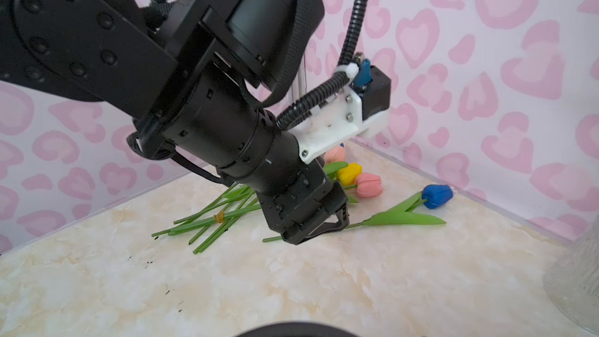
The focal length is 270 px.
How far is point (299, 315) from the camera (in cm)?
30.4
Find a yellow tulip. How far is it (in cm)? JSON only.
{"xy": [348, 173], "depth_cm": 44.1}
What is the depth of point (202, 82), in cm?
15.7
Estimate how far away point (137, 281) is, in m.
0.35
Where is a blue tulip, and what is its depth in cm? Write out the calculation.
Location: (437, 194)
Opposite edges: (422, 196), (452, 196)
Apparent size = 452 - 422 = 30 px
Physical size ~ 4.2 cm
Distance from the camera = focal length * physical size / apparent size = 270 * 4.2 / 30 = 37.8 cm
